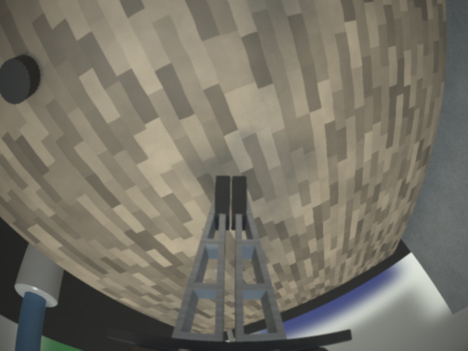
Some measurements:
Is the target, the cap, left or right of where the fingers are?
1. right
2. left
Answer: 2. left
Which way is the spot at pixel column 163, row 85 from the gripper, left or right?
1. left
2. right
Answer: 1. left
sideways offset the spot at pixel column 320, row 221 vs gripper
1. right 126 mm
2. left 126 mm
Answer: 1. right 126 mm
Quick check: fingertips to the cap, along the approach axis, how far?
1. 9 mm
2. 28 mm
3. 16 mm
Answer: 2. 28 mm
